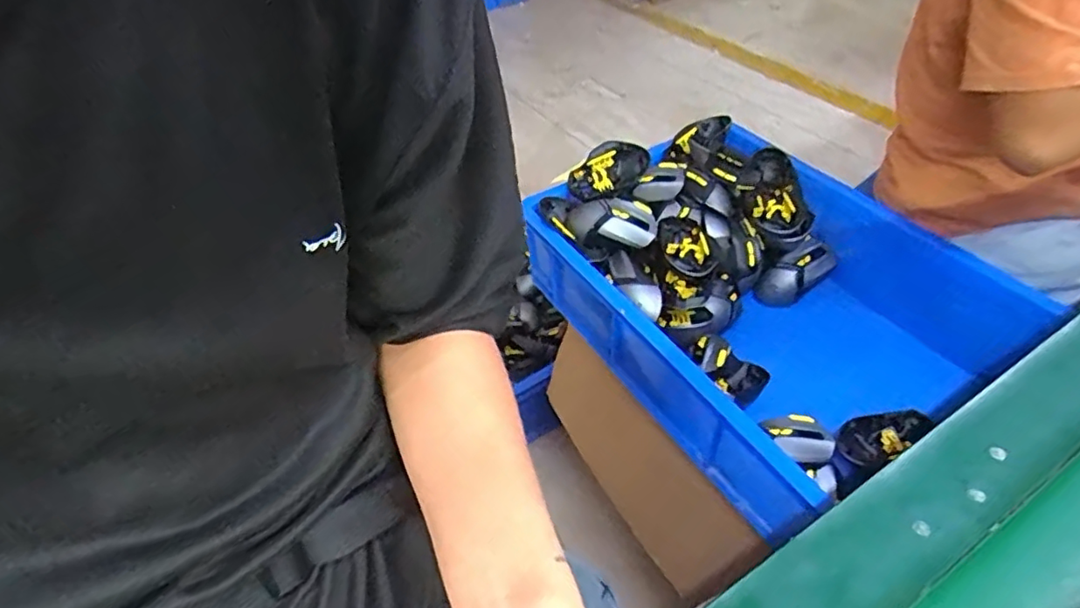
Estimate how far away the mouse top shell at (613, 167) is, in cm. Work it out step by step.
Edge pixels: (569, 171), (645, 171)
Real size: about 10.8 cm
Apparent size = 645 - 569 = 76 px
Focal length: about 600 px
Depth = focal length * real size / apparent size = 600 * 10.8 / 76 = 85.3 cm
